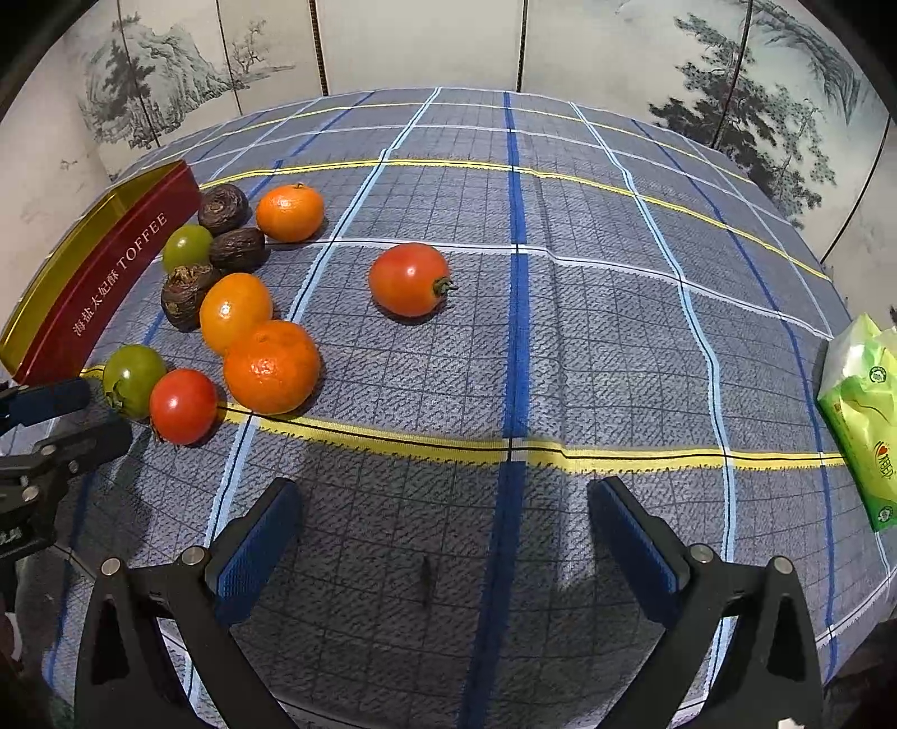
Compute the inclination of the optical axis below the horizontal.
58°.

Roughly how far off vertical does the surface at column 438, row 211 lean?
90°.

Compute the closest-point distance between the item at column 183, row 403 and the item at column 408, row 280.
77 millimeters.

